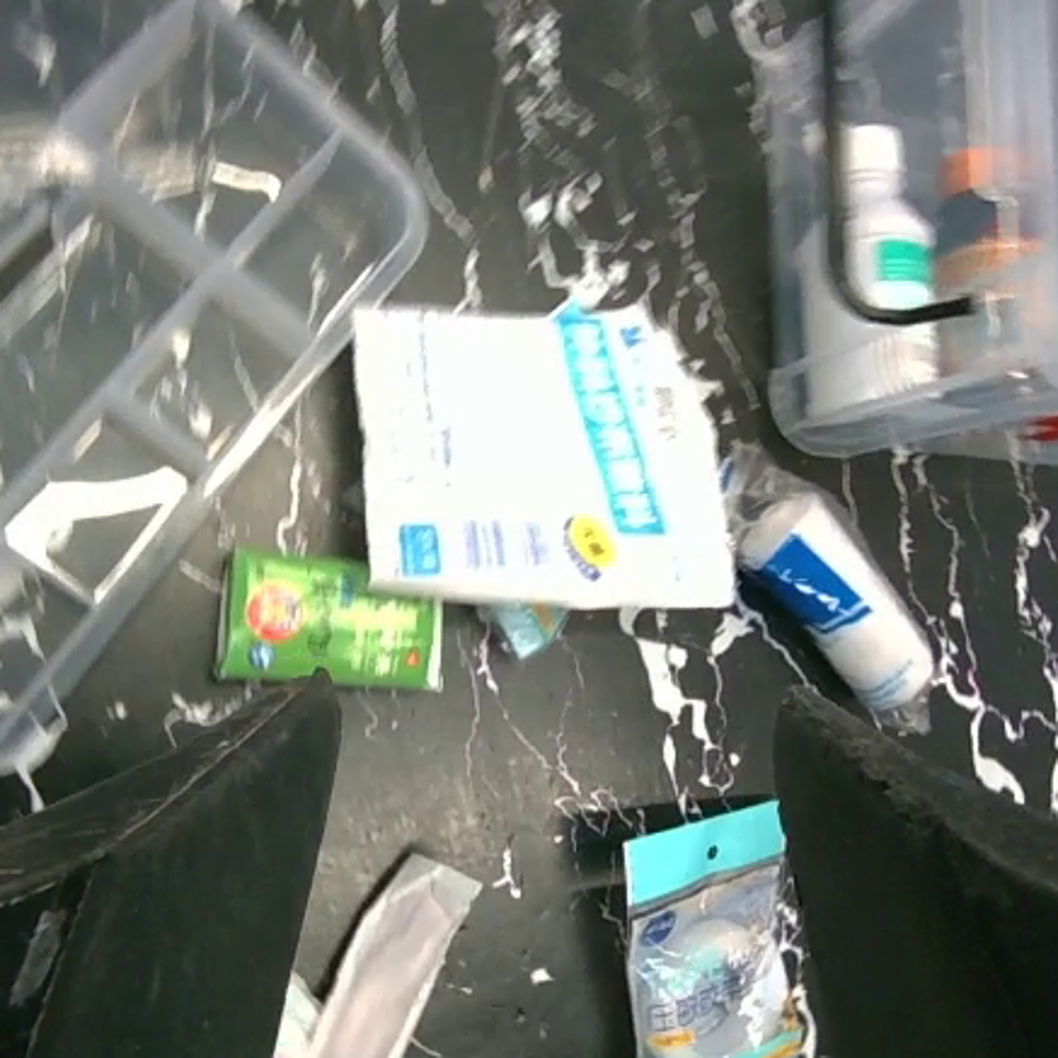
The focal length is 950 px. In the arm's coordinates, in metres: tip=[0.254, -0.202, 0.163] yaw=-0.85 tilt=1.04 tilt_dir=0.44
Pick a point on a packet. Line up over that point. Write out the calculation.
Packet: at (715, 1018)
Where the gripper would land: (343, 698)
Error right in the image ≈ 0.119 m
Error up in the image ≈ -0.101 m
Image right, in the arm's axes = (cos(yaw), sin(yaw)) = (cos(-0.85), sin(-0.85)) = (0.660, -0.751)
Image up, in the arm's axes = (-sin(yaw), cos(yaw)) = (0.751, 0.660)
Move = error right * image right + error up * image up = 0.119 * (0.660, -0.751) + (-0.101) * (0.751, 0.660) = (0.003, -0.156) m
Target = tip + move = (0.254, -0.202) + (0.003, -0.156) = (0.257, -0.358) m
Distance to move = sqrt(0.003^2 + (-0.156)^2) = 0.156 m
Already lined up (within 0.02 m)? 0.156 >= 0.02, so no
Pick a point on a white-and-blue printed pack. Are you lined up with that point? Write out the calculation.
White-and-blue printed pack: at (538, 446)
Where the gripper would land: (343, 698)
Error right in the image ≈ 0.047 m
Error up in the image ≈ 0.073 m
Image right, in the arm's axes = (cos(yaw), sin(yaw)) = (cos(-0.85), sin(-0.85)) = (0.660, -0.751)
Image up, in the arm's axes = (-sin(yaw), cos(yaw)) = (0.751, 0.660)
Move = error right * image right + error up * image up = 0.047 * (0.660, -0.751) + 0.073 * (0.751, 0.660) = (0.086, 0.013) m
Target = tip + move = (0.254, -0.202) + (0.086, 0.013) = (0.340, -0.189) m
Distance to move = sqrt(0.086^2 + 0.013^2) = 0.087 m
Lined up (within 0.02 m)? 0.087 >= 0.02, so no
